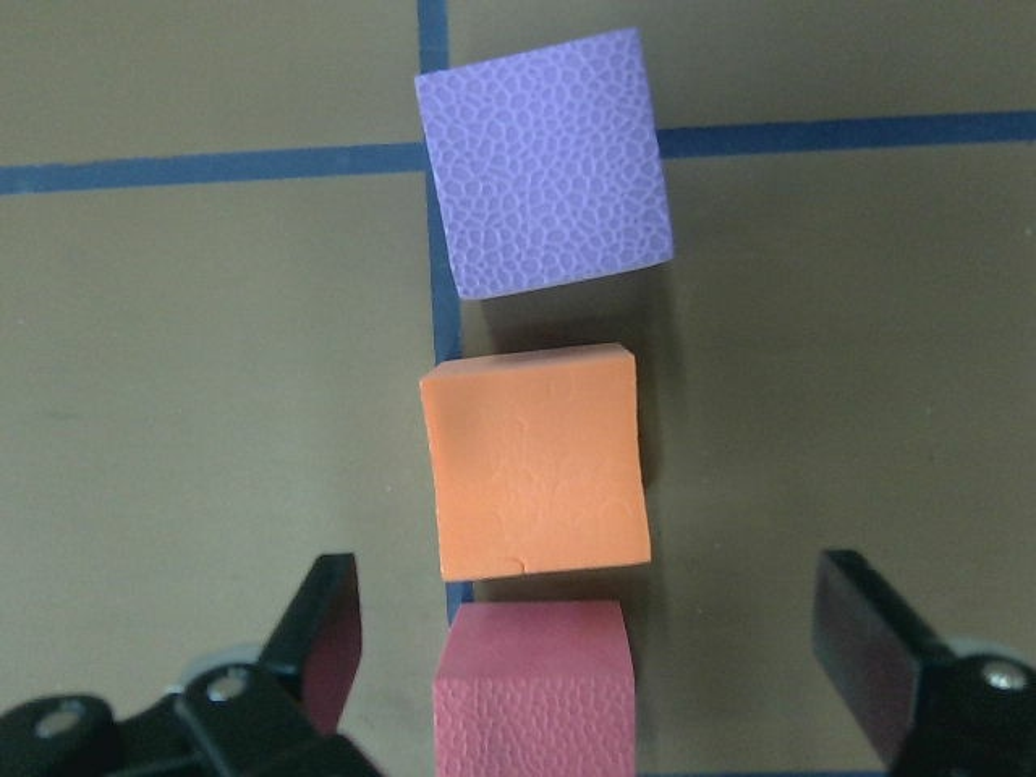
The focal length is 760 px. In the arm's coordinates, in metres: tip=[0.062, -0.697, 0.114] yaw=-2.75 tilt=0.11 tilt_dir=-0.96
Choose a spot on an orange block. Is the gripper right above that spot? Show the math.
Orange block: at (530, 429)
Spot straight below the gripper: (581, 502)
Error right in the image ≈ -0.014 m
Error up in the image ≈ 0.021 m
Image right, in the arm's axes = (cos(yaw), sin(yaw)) = (cos(-2.75), sin(-2.75)) = (-0.924, -0.382)
Image up, in the arm's axes = (-sin(yaw), cos(yaw)) = (0.382, -0.924)
Move = error right × image right + error up × image up = -0.014 × (-0.924, -0.382) + 0.021 × (0.382, -0.924) = (0.021, -0.014) m
Goal = tip + move = (0.062, -0.697) + (0.021, -0.014) = (0.083, -0.711) m
Length of the move = √(0.021² + (-0.014)²) = 0.025 m
Lined up (within 0.02 m)? 0.025 ≥ 0.02, so no
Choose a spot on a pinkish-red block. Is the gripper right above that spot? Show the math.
Pinkish-red block: at (534, 679)
Spot straight below the gripper: (581, 502)
Error right in the image ≈ -0.014 m
Error up in the image ≈ -0.054 m
Image right, in the arm's axes = (cos(yaw), sin(yaw)) = (cos(-2.75), sin(-2.75)) = (-0.924, -0.382)
Image up, in the arm's axes = (-sin(yaw), cos(yaw)) = (0.382, -0.924)
Move = error right × image right + error up × image up = -0.014 × (-0.924, -0.382) + (-0.054) × (0.382, -0.924) = (-0.008, 0.055) m
Goal = tip + move = (0.062, -0.697) + (-0.008, 0.055) = (0.054, -0.642) m
Length of the move = √((-0.008)² + 0.055²) = 0.056 m
Lined up (within 0.02 m)? 0.056 ≥ 0.02, so no
